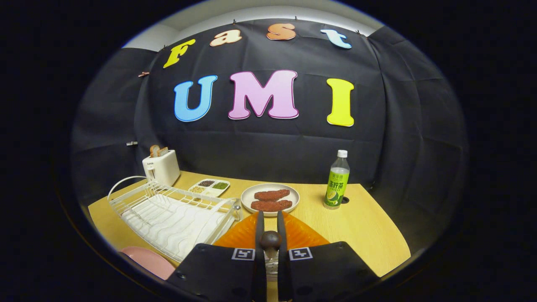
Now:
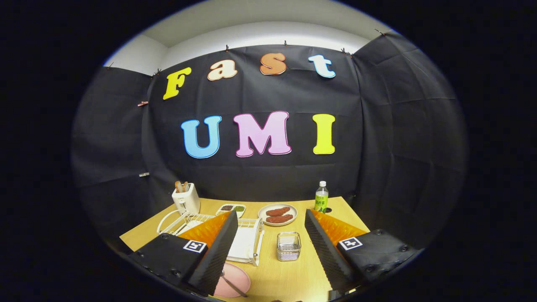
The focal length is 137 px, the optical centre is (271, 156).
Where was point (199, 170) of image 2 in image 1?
[186, 137]
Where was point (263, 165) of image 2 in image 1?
[261, 131]
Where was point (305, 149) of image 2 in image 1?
[316, 116]
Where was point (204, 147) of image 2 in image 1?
[193, 109]
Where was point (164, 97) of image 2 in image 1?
[164, 66]
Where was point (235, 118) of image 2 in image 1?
[233, 76]
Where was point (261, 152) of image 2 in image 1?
[259, 113]
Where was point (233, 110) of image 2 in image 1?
[232, 69]
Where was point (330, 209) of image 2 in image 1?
[347, 200]
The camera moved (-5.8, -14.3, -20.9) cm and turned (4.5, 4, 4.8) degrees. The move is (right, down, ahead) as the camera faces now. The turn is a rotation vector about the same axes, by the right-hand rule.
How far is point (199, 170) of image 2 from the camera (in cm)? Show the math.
Same point in image 1: (186, 137)
Lens distortion: too large to triangulate
Depth ≈ 88.2 cm
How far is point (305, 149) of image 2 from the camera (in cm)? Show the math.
Same point in image 1: (316, 116)
Lens distortion: too large to triangulate
Depth ≈ 87.5 cm
